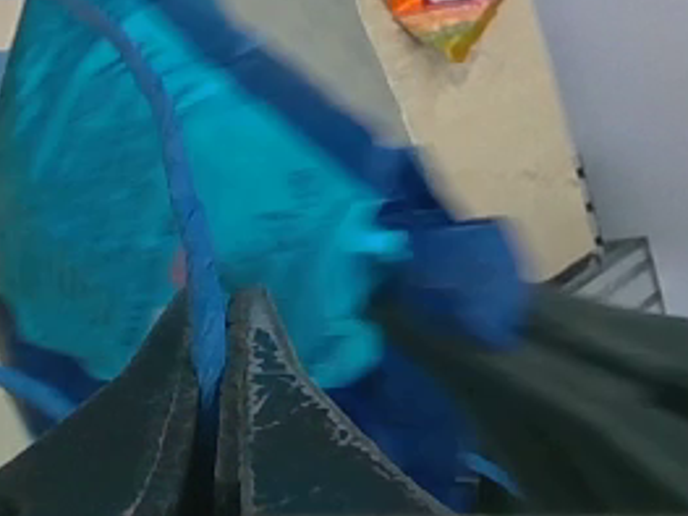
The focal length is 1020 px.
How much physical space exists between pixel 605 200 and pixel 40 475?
2.698 feet

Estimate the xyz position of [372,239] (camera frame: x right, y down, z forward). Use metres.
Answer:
(0.005, -0.004, 0.186)

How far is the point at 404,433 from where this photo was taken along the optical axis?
0.628ft

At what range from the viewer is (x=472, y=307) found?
17.6 cm

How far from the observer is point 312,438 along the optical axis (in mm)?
91

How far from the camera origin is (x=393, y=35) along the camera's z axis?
683 mm

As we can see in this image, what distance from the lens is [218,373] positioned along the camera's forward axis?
10.9 cm

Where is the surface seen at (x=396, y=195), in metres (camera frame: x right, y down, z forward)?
(0.009, -0.012, 0.189)

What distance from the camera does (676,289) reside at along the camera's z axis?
0.855 metres

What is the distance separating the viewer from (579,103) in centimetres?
84.5

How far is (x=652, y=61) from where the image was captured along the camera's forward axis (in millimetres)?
787

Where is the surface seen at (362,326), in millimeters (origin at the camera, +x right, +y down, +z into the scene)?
(3, 11, 182)

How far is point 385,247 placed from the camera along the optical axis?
7.27 inches

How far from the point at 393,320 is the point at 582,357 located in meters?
0.032
